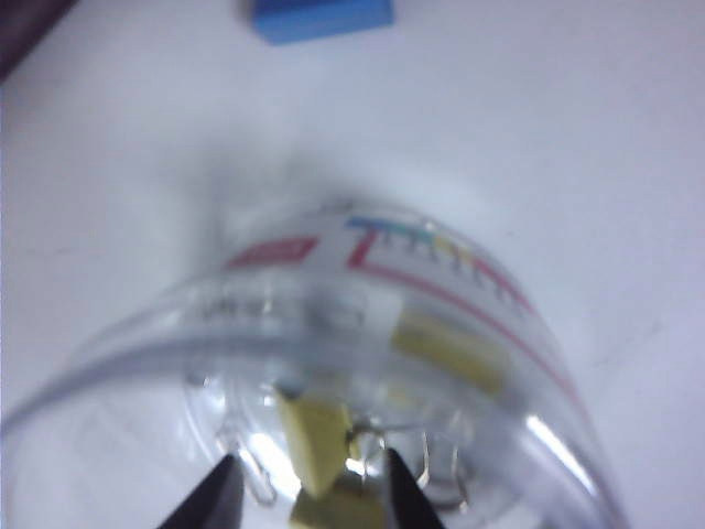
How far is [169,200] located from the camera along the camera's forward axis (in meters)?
0.117

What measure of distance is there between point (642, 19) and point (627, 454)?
9.3 centimetres

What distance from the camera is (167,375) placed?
0.456 ft

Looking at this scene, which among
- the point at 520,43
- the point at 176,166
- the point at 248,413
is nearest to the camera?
the point at 520,43

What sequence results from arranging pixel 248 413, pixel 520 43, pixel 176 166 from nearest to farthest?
pixel 520 43, pixel 176 166, pixel 248 413

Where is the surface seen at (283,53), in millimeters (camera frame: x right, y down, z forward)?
(-16, -43, 102)

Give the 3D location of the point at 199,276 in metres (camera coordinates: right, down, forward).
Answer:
(-0.040, 0.002, 0.123)

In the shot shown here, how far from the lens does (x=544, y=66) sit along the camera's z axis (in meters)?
0.094

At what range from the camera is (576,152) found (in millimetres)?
98

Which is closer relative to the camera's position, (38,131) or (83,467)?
(38,131)

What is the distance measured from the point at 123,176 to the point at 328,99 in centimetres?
5.2

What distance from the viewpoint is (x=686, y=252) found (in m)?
0.100

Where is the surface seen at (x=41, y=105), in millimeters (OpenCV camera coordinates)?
(-74, -37, 115)

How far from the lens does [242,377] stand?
5.45 inches

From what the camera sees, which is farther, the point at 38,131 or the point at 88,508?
the point at 88,508

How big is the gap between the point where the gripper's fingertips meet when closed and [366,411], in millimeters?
41

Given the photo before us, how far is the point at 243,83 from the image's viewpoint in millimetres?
105

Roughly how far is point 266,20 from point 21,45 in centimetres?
5.2

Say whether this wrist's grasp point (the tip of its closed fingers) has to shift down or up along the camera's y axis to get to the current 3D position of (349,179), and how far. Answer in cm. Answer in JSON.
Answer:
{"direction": "up", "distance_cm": 5.7}

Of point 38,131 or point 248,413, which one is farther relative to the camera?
point 248,413

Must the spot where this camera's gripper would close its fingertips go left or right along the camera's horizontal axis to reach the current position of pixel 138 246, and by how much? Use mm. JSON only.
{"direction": "left", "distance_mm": 45}

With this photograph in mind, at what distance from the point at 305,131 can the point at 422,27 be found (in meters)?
0.031

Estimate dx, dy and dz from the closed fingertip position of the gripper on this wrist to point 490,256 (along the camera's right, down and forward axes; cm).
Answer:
(3.7, -4.0, 1.3)

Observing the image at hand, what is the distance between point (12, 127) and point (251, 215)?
0.061 meters

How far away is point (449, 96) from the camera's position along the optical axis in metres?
0.099

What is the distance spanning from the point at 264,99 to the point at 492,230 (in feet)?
0.182

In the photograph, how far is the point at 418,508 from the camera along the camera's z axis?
78 mm
